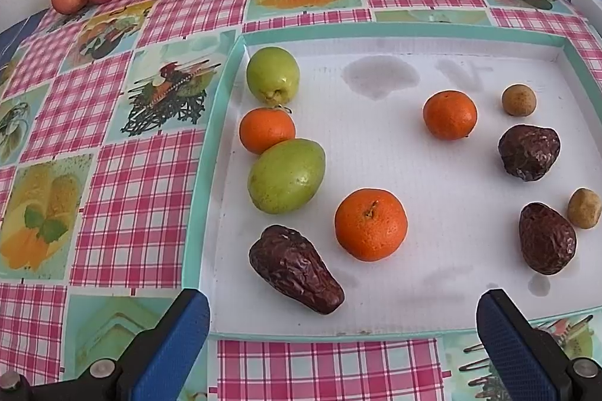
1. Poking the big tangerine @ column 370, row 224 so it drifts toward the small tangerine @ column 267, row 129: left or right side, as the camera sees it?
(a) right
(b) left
a
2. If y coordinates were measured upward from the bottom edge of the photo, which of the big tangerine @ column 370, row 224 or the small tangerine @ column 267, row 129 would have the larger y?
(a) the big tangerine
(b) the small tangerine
b
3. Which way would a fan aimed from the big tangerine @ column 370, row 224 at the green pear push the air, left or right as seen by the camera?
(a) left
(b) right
a
